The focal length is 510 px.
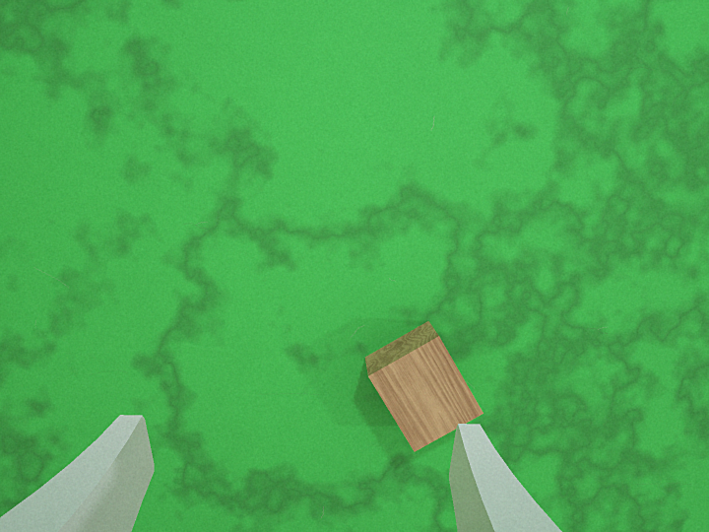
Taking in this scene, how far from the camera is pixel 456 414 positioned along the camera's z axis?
0.219 m

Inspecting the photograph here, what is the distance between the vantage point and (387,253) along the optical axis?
0.231m

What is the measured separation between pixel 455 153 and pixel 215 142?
10.4 cm

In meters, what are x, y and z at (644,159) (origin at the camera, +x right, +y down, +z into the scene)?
(0.129, -0.048, 0.229)

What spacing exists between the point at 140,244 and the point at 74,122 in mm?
58

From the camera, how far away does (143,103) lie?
21.7cm

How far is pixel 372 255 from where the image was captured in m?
0.231

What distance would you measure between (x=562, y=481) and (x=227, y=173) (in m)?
0.216

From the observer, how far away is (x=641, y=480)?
25.3 cm

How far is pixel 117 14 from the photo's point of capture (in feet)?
0.694

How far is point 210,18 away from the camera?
213 millimetres

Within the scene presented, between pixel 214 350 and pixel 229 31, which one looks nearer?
pixel 229 31

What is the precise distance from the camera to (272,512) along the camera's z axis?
24.9cm

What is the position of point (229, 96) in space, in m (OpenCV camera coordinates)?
(-0.053, -0.072, 0.218)

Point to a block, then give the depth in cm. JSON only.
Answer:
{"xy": [421, 386], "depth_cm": 21.6}

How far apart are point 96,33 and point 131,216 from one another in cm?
7.6

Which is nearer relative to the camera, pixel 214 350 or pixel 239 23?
pixel 239 23
